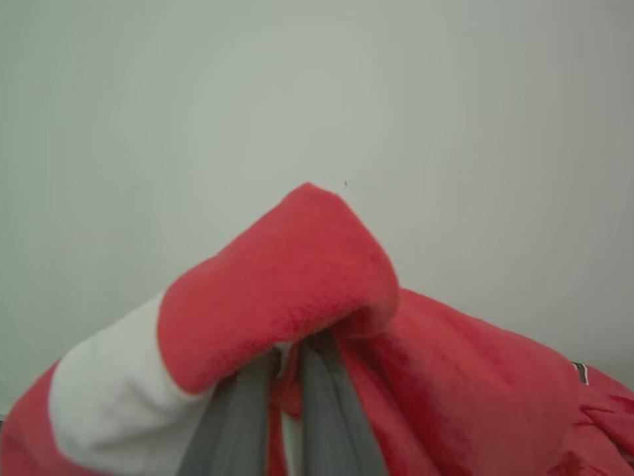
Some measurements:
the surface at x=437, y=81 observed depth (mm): 498
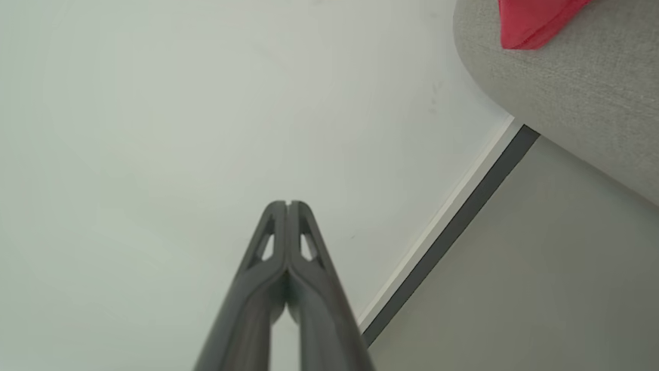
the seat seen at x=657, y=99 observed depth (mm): 196
